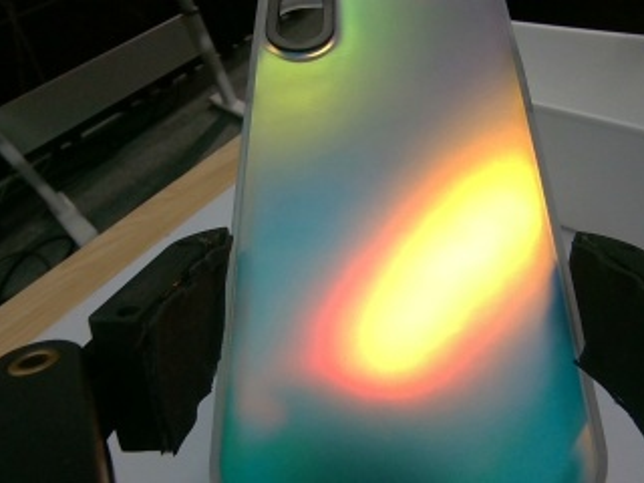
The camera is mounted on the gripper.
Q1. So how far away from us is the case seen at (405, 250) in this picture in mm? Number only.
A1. 86

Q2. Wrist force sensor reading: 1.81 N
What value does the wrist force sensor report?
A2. It reports 1.81 N.

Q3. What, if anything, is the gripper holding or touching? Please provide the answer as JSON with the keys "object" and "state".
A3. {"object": "iridescent phone or phone case", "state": "positioned between the gripper fingers, apparently held"}

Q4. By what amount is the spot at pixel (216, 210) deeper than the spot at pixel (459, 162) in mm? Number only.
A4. 312

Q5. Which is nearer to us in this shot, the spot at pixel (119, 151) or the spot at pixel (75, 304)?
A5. spot at pixel (75, 304)

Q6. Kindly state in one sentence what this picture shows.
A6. The picture shows a shiny, multicoloured object resembling a phone or phone case positioned between the black fingers of a gripper.

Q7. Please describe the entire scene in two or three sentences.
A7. A flat, iridescent object resembling a phone or phone case, with an elongated oval cutout or camera area near its top, fills the centre of the view between two black gripper fingers. Its glossy surface shows teal, green and grey tones with a bright yellow-orange glow. Behind it are a white surface with a wooden edge, a white object on the right, and a dark floor with metal legs and a panel on the left.

